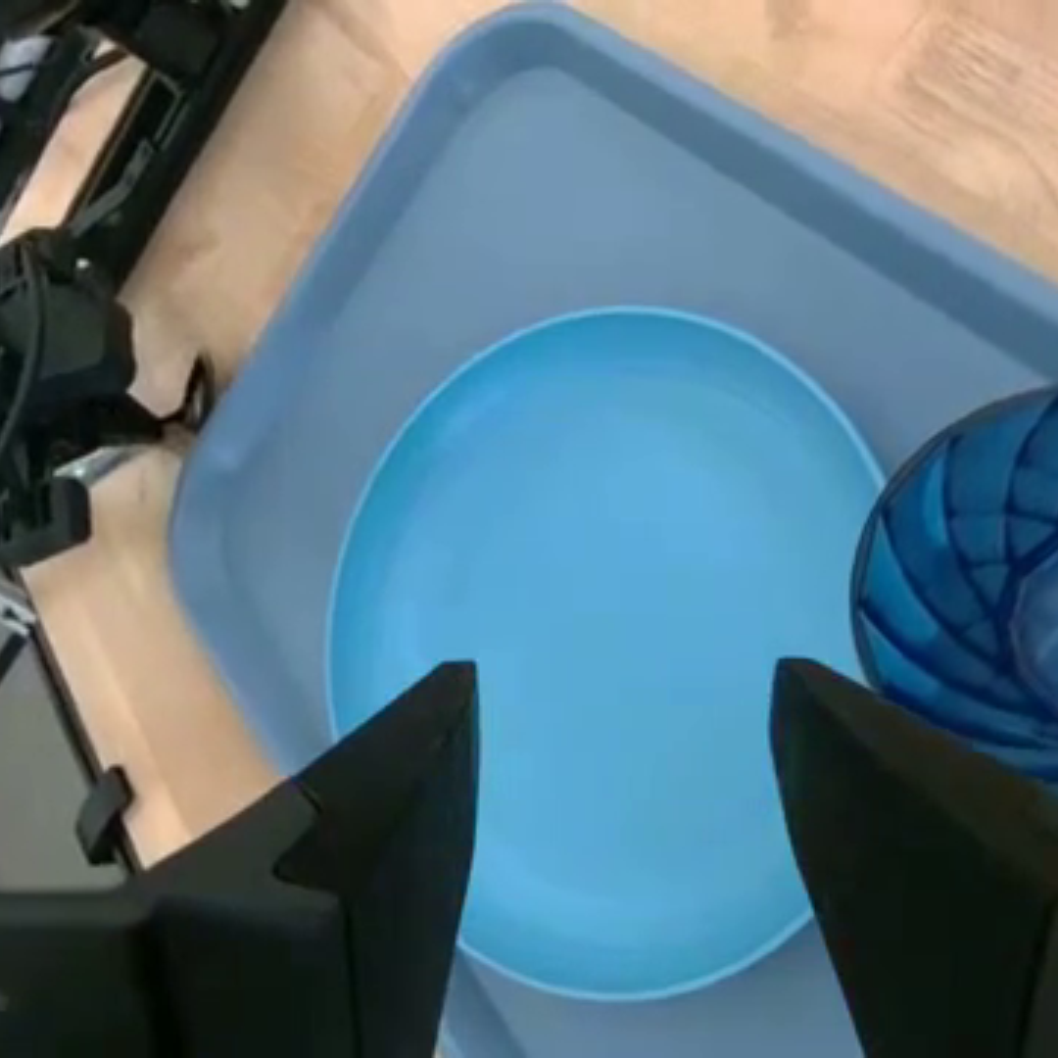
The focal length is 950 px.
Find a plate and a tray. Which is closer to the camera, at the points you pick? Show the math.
Plate: pixel (606, 527), depth ≈ 37.7 cm
Tray: pixel (574, 186), depth ≈ 41.9 cm
Depths: 37.7 < 41.9
Closer: plate
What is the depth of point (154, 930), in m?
0.035
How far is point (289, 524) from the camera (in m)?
0.496
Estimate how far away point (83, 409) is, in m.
0.498
